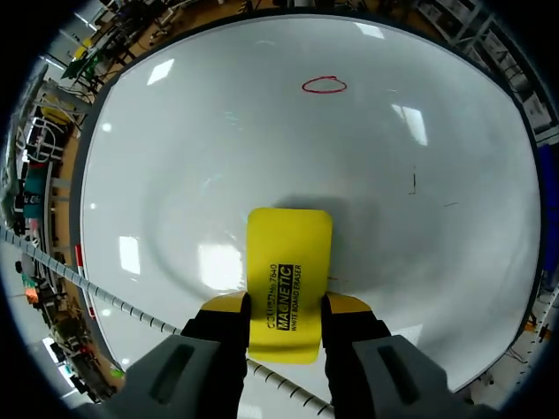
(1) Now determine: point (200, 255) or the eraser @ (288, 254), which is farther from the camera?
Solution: point (200, 255)
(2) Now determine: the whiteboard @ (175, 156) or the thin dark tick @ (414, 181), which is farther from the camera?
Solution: whiteboard
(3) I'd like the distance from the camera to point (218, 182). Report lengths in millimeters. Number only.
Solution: 140
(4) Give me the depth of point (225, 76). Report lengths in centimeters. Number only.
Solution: 14.8
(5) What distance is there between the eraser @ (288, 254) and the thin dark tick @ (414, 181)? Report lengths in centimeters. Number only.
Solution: 11.5
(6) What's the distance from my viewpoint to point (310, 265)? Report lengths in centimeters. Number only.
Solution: 9.4
